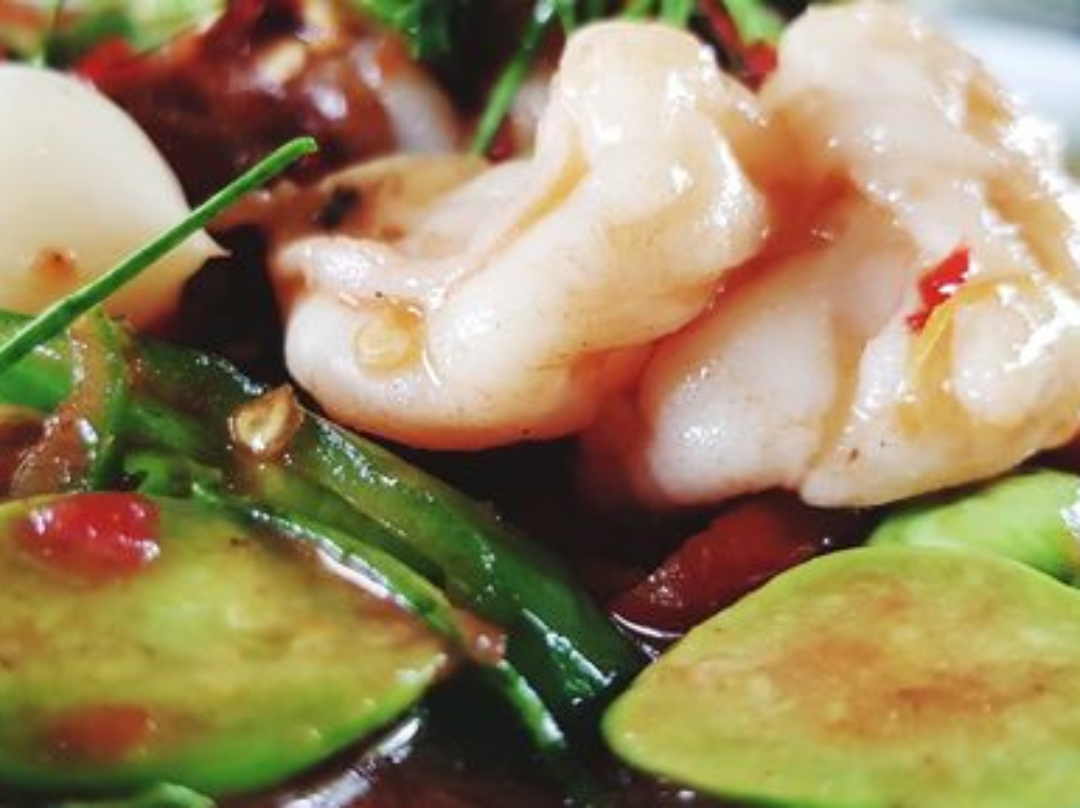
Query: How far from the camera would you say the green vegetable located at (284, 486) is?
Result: About 10.7 cm
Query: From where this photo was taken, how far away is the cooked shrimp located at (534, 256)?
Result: About 10.8 cm
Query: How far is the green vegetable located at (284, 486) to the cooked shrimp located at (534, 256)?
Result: About 1.4 cm
